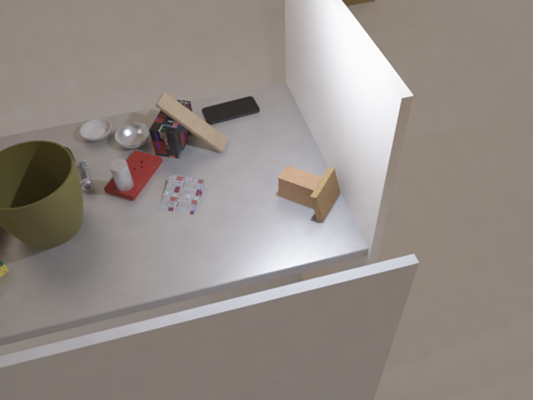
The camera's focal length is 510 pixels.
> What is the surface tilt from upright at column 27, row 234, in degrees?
Roughly 11 degrees
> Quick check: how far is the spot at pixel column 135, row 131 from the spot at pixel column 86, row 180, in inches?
Roughly 9 inches
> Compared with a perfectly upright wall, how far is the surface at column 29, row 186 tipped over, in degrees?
Roughly 12 degrees
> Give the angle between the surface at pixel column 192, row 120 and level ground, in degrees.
Roughly 40 degrees
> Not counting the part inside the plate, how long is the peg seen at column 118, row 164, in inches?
Roughly 3 inches
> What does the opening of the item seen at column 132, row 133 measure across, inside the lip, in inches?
Roughly 3 inches
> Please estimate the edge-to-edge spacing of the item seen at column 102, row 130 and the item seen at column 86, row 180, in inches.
Roughly 3 inches
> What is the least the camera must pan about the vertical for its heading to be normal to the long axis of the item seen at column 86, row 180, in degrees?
Roughly 69 degrees
